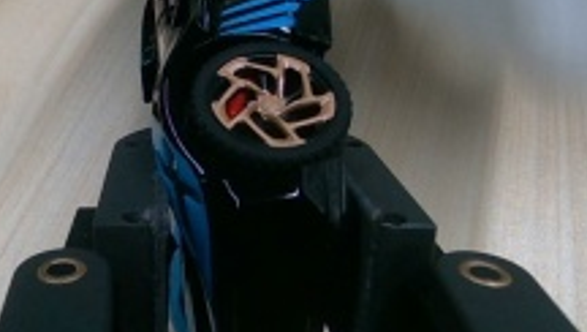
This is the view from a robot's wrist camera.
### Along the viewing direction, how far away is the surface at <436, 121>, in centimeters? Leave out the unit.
16.6

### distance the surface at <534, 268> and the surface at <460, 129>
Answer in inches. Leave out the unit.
1.6

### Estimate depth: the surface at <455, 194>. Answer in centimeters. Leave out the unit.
15.3

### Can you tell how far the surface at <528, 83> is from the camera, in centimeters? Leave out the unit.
17.7

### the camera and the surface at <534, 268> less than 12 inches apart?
Yes

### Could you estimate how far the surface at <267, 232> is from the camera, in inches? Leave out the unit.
3.0

